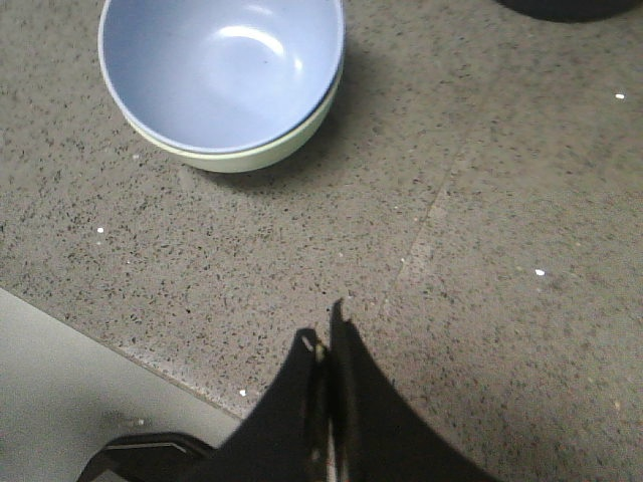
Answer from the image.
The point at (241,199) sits 31.1 cm from the camera.
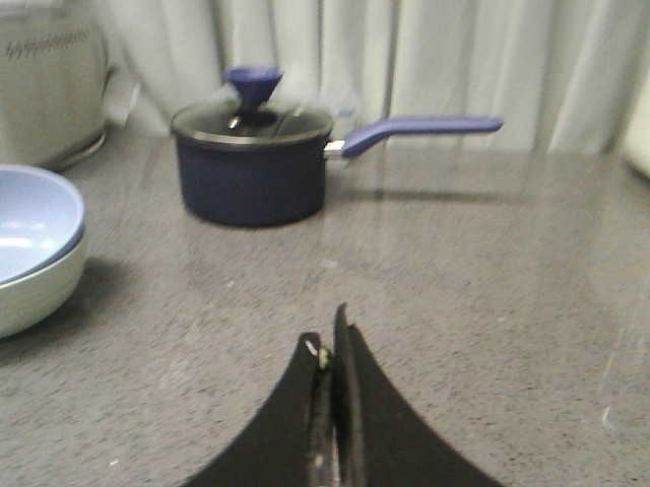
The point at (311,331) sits 35.1 cm from the camera.
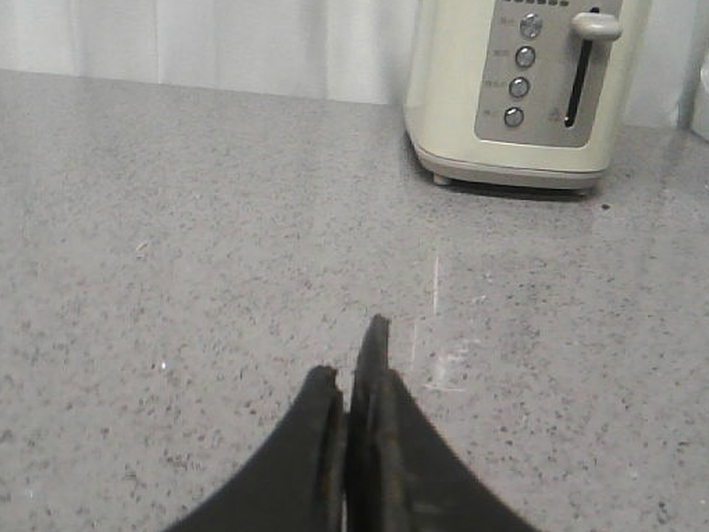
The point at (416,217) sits 46.7 cm from the camera.
